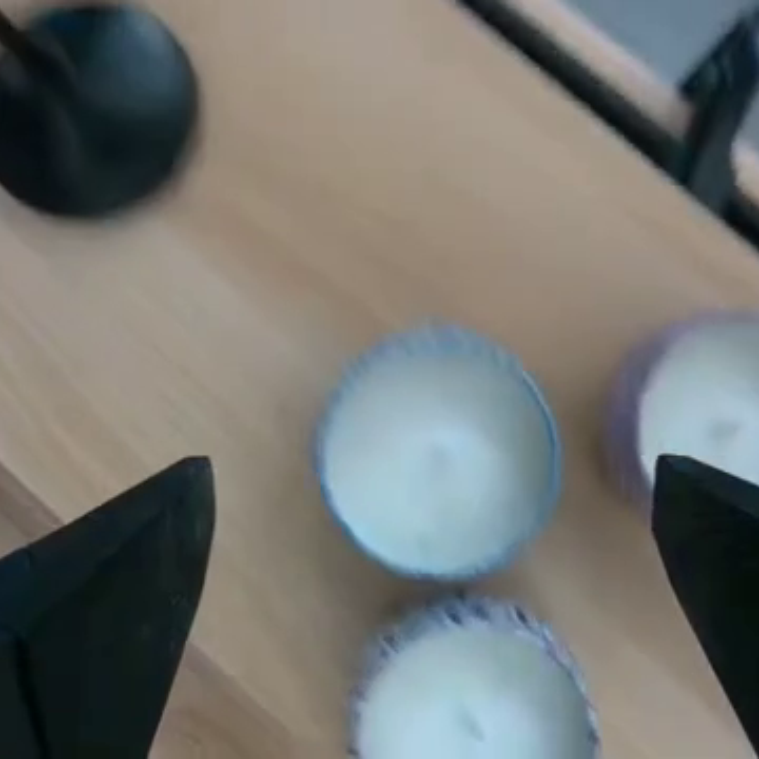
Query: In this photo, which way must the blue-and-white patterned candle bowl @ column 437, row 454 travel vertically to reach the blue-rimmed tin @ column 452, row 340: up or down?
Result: up
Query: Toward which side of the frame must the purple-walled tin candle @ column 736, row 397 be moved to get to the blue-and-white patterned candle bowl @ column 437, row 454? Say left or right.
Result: left
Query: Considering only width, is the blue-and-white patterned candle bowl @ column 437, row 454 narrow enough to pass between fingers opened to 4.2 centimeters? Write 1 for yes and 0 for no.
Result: 0
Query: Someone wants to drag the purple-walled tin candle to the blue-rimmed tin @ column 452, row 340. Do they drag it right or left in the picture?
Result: left
